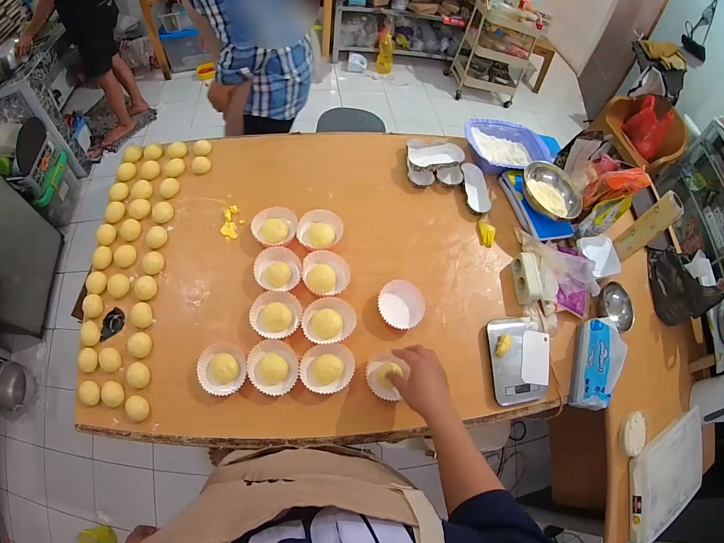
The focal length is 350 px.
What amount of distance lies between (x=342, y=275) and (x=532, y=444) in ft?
4.02

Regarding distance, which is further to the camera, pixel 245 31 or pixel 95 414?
pixel 245 31

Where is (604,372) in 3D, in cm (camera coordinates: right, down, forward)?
(52.4, 20.3, 59.6)

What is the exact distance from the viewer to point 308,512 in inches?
9.28

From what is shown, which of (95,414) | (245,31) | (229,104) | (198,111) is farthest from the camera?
(198,111)

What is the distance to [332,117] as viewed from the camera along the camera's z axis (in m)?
1.24

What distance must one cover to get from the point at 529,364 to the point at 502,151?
0.59 meters

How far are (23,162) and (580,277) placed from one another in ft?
6.63

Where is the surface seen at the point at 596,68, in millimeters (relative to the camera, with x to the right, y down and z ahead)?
(2259, -1822, 2303)

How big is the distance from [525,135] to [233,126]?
0.84 m

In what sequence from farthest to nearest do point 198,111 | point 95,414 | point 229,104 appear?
point 198,111, point 229,104, point 95,414

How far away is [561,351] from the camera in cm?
70.6

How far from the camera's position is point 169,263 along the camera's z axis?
65.5 centimetres

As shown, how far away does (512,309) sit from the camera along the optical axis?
2.390 feet

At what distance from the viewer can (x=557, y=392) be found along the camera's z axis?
25.76 inches

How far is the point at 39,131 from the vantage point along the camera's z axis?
993 mm

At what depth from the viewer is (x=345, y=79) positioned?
2125mm

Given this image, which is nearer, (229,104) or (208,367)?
(208,367)

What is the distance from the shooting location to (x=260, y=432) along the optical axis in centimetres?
56.0

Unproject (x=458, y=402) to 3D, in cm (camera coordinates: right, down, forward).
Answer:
(18.9, 24.2, 61.8)

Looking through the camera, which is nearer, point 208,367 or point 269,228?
point 208,367

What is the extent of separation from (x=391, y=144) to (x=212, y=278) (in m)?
0.54

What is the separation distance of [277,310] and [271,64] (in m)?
0.61
